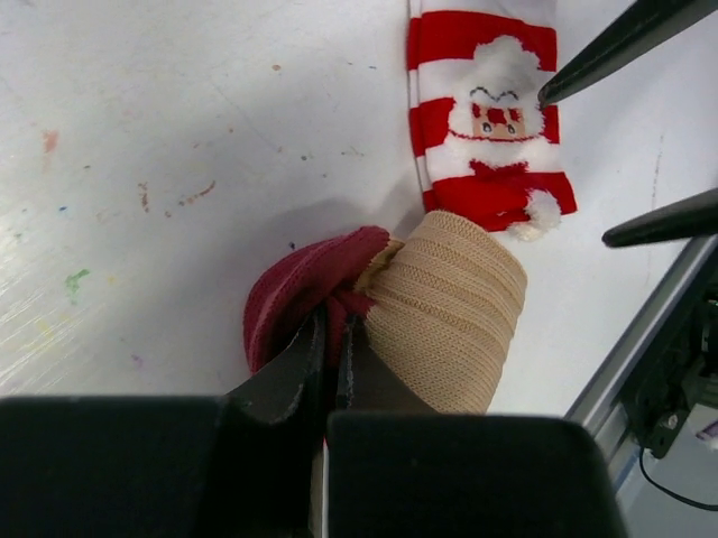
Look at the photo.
<question>Distance from camera: which is greater, the spot at (637, 352) or the spot at (320, 381)? Tell me briefly.</question>
<answer>The spot at (637, 352), I'd say.</answer>
<question>The spot at (623, 123) is how far from the camera? Tell me briefly.</question>
<answer>The spot at (623, 123) sits about 272 millimeters away.</answer>
<question>how far away is the spot at (581, 147) from the camera in this shot
Tell me briefly.</question>
<answer>Estimated at 252 millimeters.</answer>
<question>nearer the camera? the spot at (20, 228) or the spot at (487, 426)
Tell me briefly.</question>
<answer>The closer one is the spot at (487, 426).</answer>
<question>What's the distance from my viewpoint to the spot at (690, 362)? Tell me briefly.</question>
<answer>Depth: 316 millimeters.</answer>
<question>How long would a straight line from the spot at (637, 352) to the spot at (690, 362) be? Tell me briefly.</question>
<answer>Straight line: 56 millimeters.</answer>
<question>I'm wondering how far the spot at (581, 147) is from the spot at (487, 426). Tell me briefly.</question>
<answer>~263 millimeters</answer>
